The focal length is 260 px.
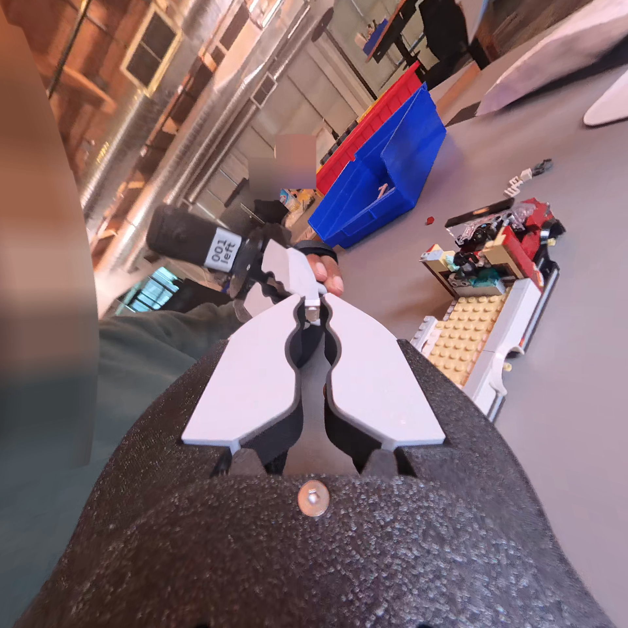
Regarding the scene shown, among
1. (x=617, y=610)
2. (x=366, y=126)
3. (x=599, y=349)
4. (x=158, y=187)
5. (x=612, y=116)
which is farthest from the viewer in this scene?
(x=158, y=187)

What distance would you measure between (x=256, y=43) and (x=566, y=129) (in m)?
6.106

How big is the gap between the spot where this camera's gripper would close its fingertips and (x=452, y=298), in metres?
0.162

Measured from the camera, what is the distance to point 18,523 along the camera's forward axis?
17.7 centimetres

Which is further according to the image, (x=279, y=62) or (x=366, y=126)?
(x=279, y=62)

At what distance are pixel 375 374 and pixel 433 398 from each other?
17 mm

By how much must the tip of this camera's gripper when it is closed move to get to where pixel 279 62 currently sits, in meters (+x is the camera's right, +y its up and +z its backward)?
(-0.660, 4.750, -4.849)

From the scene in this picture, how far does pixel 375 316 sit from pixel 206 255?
0.200m

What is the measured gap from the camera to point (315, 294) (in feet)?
0.546

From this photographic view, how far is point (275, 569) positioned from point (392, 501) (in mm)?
23

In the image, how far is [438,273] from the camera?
0.212 m

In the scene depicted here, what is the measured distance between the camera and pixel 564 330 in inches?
6.13

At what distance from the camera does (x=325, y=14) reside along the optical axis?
11.931 ft

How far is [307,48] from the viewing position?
15.934 ft

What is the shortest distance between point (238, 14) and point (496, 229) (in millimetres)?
6109

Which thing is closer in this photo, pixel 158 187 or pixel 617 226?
pixel 617 226

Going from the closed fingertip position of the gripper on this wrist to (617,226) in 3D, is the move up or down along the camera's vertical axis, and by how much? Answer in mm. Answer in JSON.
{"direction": "up", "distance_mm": 49}

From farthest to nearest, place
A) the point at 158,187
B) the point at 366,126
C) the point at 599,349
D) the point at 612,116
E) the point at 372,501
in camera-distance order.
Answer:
the point at 158,187 → the point at 366,126 → the point at 612,116 → the point at 599,349 → the point at 372,501

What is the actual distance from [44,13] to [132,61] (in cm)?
63.0

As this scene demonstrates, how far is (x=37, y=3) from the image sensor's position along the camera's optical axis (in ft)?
7.211

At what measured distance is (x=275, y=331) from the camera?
0.325 ft

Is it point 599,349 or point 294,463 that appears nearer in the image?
point 599,349

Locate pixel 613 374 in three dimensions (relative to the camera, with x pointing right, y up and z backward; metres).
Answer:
(0.146, -0.029, -0.128)

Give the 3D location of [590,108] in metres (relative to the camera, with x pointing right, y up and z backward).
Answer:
(0.268, 0.200, -0.255)

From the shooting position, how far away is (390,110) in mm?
759

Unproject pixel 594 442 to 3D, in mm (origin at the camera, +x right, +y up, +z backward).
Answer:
(126, -58, -119)

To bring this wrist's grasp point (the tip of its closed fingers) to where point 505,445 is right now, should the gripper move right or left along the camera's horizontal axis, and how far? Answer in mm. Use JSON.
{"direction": "right", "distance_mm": 46}
